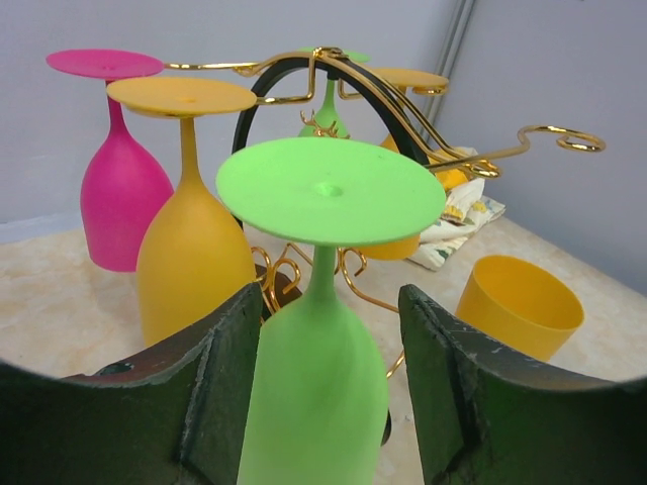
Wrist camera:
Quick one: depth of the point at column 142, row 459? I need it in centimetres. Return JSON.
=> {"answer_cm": 6.1}
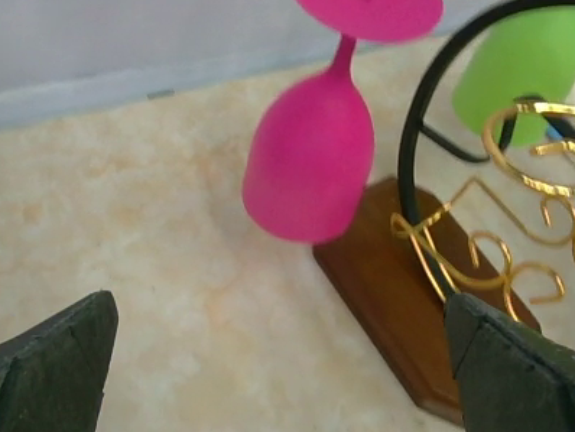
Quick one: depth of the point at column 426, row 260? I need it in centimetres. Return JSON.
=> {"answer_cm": 46.1}
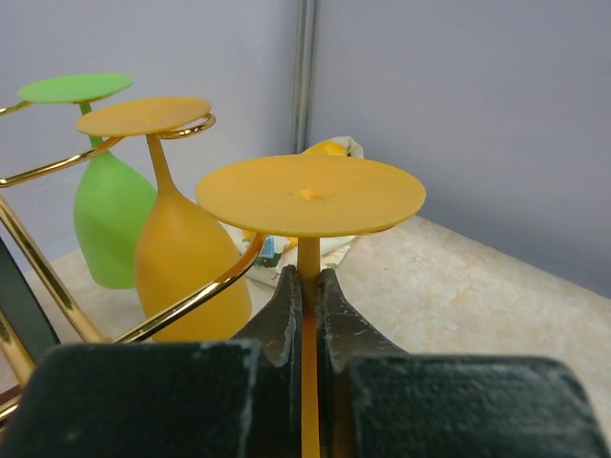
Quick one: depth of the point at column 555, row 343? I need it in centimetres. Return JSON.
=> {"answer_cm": 45.0}
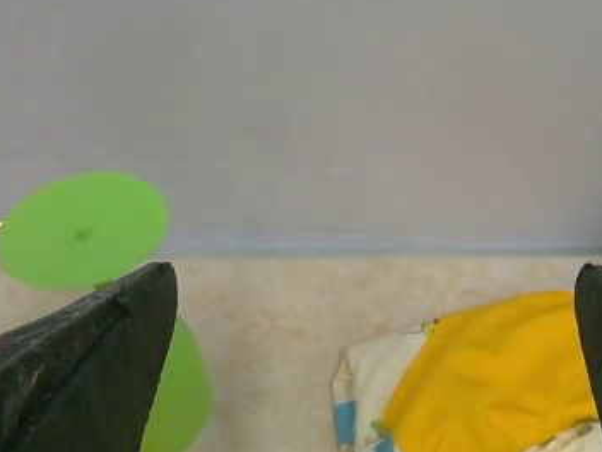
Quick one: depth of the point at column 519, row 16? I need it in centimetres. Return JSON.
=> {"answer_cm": 48.6}
